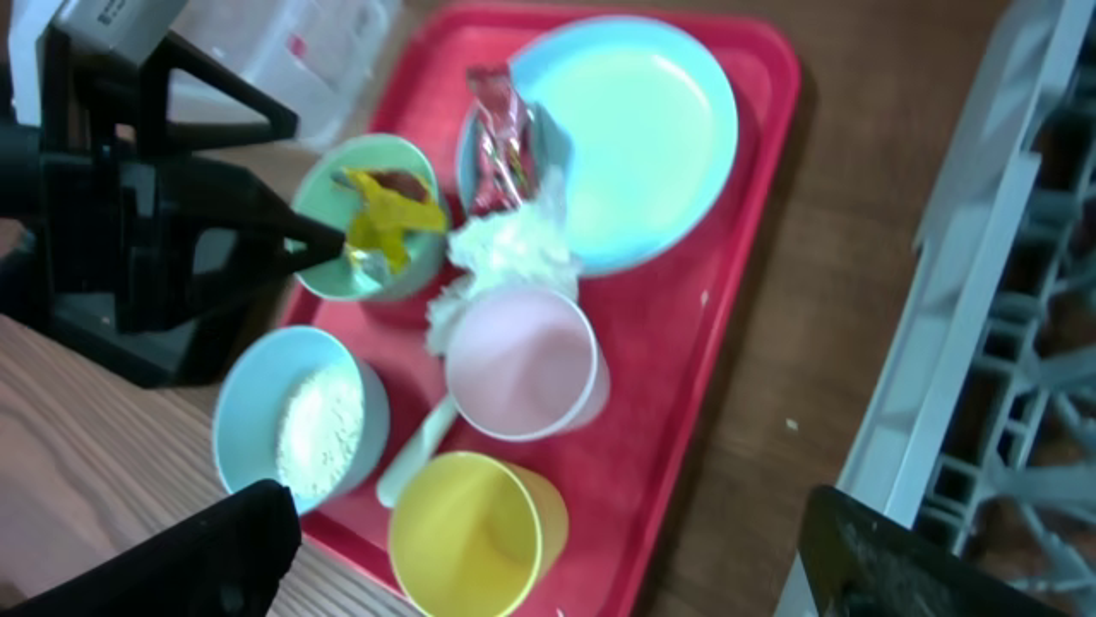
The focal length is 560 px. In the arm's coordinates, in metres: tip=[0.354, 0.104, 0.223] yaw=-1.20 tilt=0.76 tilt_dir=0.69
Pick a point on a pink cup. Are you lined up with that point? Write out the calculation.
Pink cup: pixel (526, 371)
Spot straight below the gripper: (661, 483)
Error right in the picture ≈ -0.056 m
Error up in the picture ≈ 0.053 m
Picture right, in the arm's axes = (cos(yaw), sin(yaw)) = (cos(-1.20), sin(-1.20)) = (0.362, -0.932)
Picture up, in the arm's axes = (-sin(yaw), cos(yaw)) = (0.932, 0.362)
Move = error right × picture right + error up × picture up = -0.056 × (0.362, -0.932) + 0.053 × (0.932, 0.362) = (0.029, 0.071) m
New position = tip + move = (0.354, 0.104) + (0.029, 0.071) = (0.383, 0.175) m
Distance to move = √(0.029² + 0.071²) = 0.077 m
Lined up (within 0.02 m)? 0.077 ≥ 0.02, so no
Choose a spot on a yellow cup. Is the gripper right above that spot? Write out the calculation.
Yellow cup: pixel (476, 532)
Spot straight below the gripper: (661, 483)
Error right in the picture ≈ -0.107 m
Error up in the picture ≈ -0.028 m
Picture right, in the arm's axes = (cos(yaw), sin(yaw)) = (cos(-1.20), sin(-1.20)) = (0.362, -0.932)
Picture up, in the arm's axes = (-sin(yaw), cos(yaw)) = (0.932, 0.362)
Move = error right × picture right + error up × picture up = -0.107 × (0.362, -0.932) + (-0.028) × (0.932, 0.362) = (-0.065, 0.090) m
New position = tip + move = (0.354, 0.104) + (-0.065, 0.090) = (0.289, 0.194) m
Distance to move = √((-0.065)² + 0.090²) = 0.111 m
Lined up (within 0.02 m)? 0.111 ≥ 0.02, so no
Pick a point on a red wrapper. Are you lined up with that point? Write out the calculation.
Red wrapper: pixel (504, 146)
Spot straight below the gripper: (661, 483)
Error right in the picture ≈ -0.087 m
Error up in the picture ≈ 0.207 m
Picture right, in the arm's axes = (cos(yaw), sin(yaw)) = (cos(-1.20), sin(-1.20)) = (0.362, -0.932)
Picture up, in the arm's axes = (-sin(yaw), cos(yaw)) = (0.932, 0.362)
Move = error right × picture right + error up × picture up = -0.087 × (0.362, -0.932) + 0.207 × (0.932, 0.362) = (0.161, 0.156) m
New position = tip + move = (0.354, 0.104) + (0.161, 0.156) = (0.515, 0.260) m
Distance to move = √(0.161² + 0.156²) = 0.224 m
Lined up (within 0.02 m)? 0.224 ≥ 0.02, so no
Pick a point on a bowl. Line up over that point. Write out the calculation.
Bowl: pixel (298, 350)
Spot straight below the gripper: (661, 483)
Error right in the picture ≈ -0.239 m
Error up in the picture ≈ 0.084 m
Picture right, in the arm's axes = (cos(yaw), sin(yaw)) = (cos(-1.20), sin(-1.20)) = (0.362, -0.932)
Picture up, in the arm's axes = (-sin(yaw), cos(yaw)) = (0.932, 0.362)
Move = error right × picture right + error up × picture up = -0.239 × (0.362, -0.932) + 0.084 × (0.932, 0.362) = (-0.008, 0.253) m
New position = tip + move = (0.354, 0.104) + (-0.008, 0.253) = (0.346, 0.357) m
Distance to move = √((-0.008)² + 0.253²) = 0.253 m
Lined up already (within 0.02 m)? 0.253 ≥ 0.02, so no
